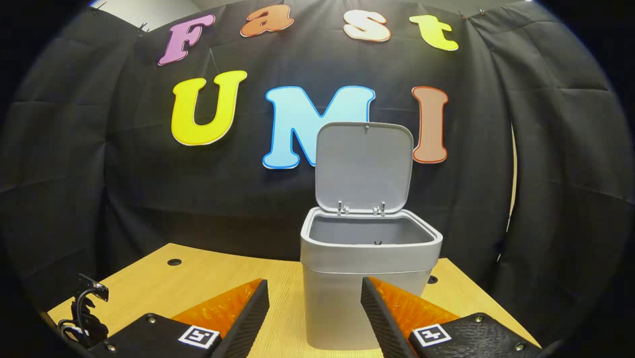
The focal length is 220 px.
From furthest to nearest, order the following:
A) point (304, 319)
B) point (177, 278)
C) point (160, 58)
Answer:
point (160, 58)
point (177, 278)
point (304, 319)

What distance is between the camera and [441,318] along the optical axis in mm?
74

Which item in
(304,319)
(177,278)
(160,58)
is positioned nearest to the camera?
(304,319)

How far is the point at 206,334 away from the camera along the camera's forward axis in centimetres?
5.7

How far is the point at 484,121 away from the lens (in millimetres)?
629

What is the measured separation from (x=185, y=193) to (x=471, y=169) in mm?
1066

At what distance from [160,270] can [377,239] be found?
66.6cm

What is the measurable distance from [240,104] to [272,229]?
1.605ft

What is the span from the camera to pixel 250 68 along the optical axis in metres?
0.638

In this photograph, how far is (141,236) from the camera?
2.107 ft

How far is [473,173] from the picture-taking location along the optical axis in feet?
2.177

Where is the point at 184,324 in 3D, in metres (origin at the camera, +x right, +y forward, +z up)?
(-0.060, 0.060, -0.073)

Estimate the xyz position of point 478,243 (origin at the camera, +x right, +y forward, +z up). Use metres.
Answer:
(0.677, 0.670, -0.296)

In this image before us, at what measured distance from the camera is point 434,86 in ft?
2.078

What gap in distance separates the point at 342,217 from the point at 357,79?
51.8cm

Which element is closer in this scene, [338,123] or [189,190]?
[338,123]

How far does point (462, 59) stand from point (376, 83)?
0.473 metres

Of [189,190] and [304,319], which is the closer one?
[304,319]

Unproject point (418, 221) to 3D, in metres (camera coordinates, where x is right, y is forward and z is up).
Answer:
(0.186, 0.357, -0.086)

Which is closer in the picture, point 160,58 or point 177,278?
point 177,278

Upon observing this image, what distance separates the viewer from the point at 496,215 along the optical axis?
647 mm

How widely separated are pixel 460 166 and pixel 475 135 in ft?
0.516

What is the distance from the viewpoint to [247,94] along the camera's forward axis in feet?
2.116
